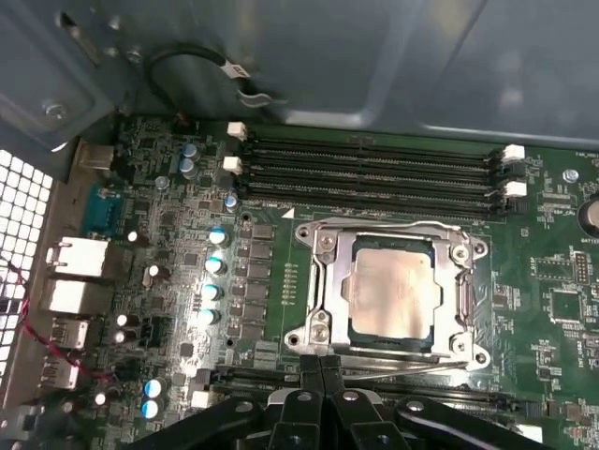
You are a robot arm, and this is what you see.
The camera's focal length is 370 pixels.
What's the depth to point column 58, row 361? approximately 0.172 metres
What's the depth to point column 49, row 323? approximately 0.171 metres
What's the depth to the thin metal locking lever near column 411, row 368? approximately 0.183 metres
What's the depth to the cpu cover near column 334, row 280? approximately 0.189 metres
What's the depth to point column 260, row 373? approximately 0.183 metres
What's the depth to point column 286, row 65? approximately 0.172 metres
